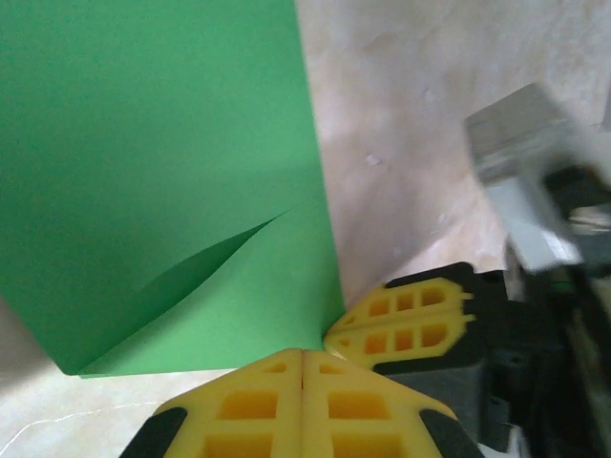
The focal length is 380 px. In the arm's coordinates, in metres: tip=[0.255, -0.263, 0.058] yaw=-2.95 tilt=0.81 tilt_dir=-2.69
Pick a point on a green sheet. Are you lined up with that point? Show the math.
Green sheet: pixel (166, 240)
Where the gripper would land if lowered straight down: (208, 312)
Error right in the picture: about -0.012 m
Error up in the picture: about 0.027 m
Picture right, in the arm's axes = (cos(yaw), sin(yaw)) = (cos(-2.95), sin(-2.95)) = (-0.982, -0.190)
Picture up, in the arm's axes = (-sin(yaw), cos(yaw)) = (0.190, -0.982)
Move = error right * picture right + error up * picture up = -0.012 * (-0.982, -0.190) + 0.027 * (0.190, -0.982) = (0.017, -0.024) m
New position = tip + move = (0.255, -0.263) + (0.017, -0.024) = (0.272, -0.287) m
Distance to move = sqrt(0.017^2 + (-0.024)^2) = 0.029 m
Lined up (within 0.02 m)? 0.029 >= 0.02, so no
